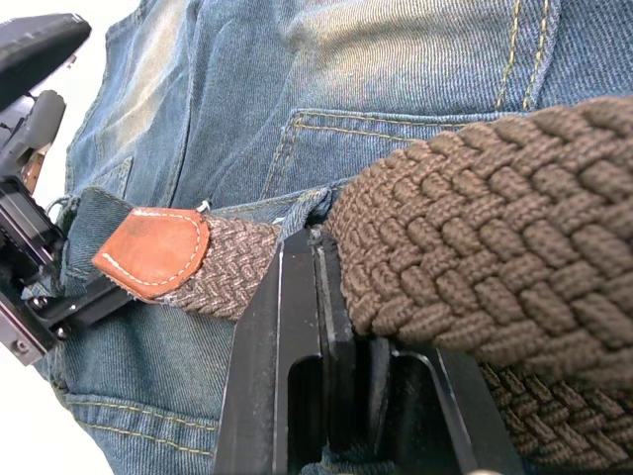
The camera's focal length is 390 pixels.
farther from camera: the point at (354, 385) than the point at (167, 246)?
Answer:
No
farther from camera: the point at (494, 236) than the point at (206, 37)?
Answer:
No
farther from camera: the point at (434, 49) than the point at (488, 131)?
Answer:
Yes
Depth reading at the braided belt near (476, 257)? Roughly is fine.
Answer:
0.05 m
